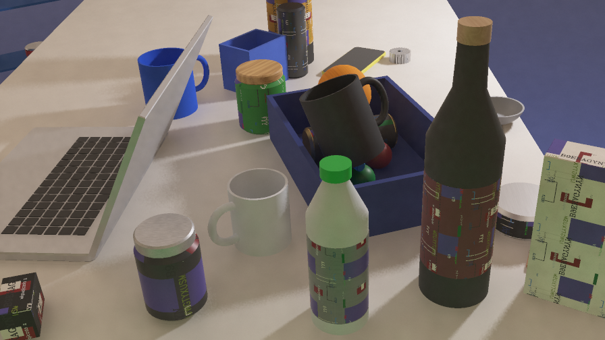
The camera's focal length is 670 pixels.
Query: which is deeper the jar at 256,92 or the can at 294,36
Answer in a sentence.
Result: My answer is the can.
Query: which is deeper point 260,250 or point 123,9
Answer in a sentence.
Result: My answer is point 123,9.
Query: which is deeper point 325,65 or point 583,290
Answer in a sentence.
Result: My answer is point 325,65.
Query: which is deeper the bottle at 337,251 or point 386,81
Answer in a sentence.
Result: My answer is point 386,81.
Query: which is deeper point 341,231 or point 197,67
Answer in a sentence.
Result: My answer is point 197,67.
